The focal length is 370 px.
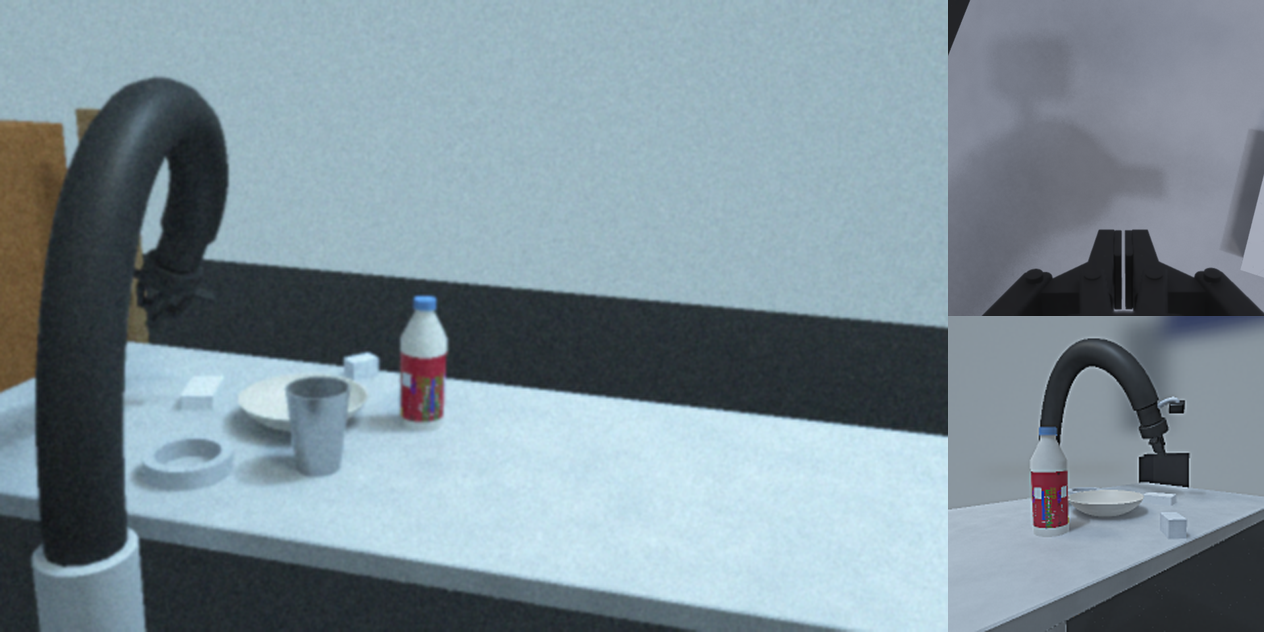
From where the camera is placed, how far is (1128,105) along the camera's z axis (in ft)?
0.821

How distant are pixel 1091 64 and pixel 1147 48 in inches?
1.64

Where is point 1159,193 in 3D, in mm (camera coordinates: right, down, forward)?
(36, 24, 244)

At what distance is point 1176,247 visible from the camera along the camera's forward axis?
242mm

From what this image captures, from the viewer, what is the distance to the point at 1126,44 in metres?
0.249

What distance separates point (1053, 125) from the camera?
27.5cm

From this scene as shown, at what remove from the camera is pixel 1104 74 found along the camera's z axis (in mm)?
256

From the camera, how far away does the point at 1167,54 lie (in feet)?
0.779

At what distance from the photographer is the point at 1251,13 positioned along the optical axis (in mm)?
216

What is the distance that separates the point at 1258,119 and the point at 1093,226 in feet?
0.439

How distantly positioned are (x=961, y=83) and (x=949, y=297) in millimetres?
185

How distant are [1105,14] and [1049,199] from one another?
139 mm

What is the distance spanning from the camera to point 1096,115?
26.1 centimetres

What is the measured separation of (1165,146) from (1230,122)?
0.145ft

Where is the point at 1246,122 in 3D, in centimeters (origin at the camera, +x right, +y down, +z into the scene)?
(8.5, -2.2, 22.0)

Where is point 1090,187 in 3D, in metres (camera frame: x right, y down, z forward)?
(-0.011, 0.022, 0.265)

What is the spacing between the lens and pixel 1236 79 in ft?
0.725
